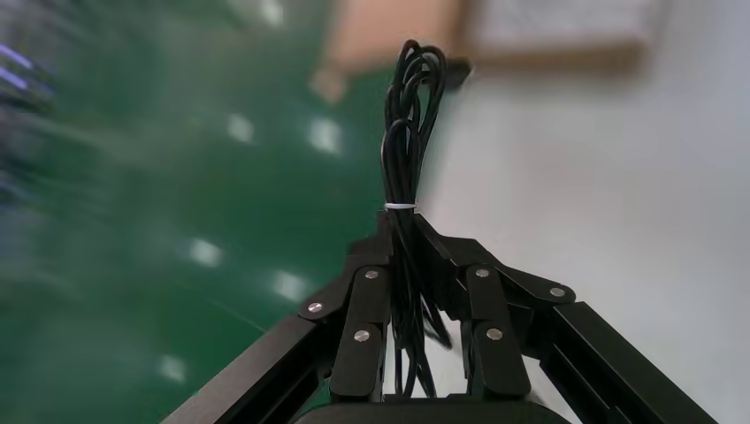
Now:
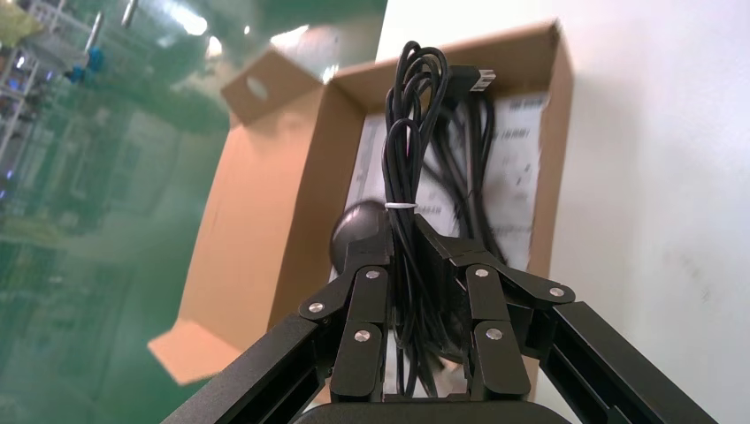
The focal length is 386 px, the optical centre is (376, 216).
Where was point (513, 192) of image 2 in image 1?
out of view
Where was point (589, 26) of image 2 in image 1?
out of view
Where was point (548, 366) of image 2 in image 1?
on the gripper
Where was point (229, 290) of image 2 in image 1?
[385, 46]
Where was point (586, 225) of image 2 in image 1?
out of view
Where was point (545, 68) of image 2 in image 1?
out of view
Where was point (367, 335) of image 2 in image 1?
on the gripper
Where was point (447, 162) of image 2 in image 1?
out of view
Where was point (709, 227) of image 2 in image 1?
out of view
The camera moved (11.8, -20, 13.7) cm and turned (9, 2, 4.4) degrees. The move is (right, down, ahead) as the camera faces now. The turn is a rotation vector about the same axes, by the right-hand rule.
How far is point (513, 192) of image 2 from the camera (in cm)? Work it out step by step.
Match in image 1: out of view, so can't triangulate
Estimated depth ≈ 25.3 cm
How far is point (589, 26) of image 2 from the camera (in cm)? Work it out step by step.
Match in image 1: out of view, so can't triangulate
Estimated depth ≈ 25.5 cm
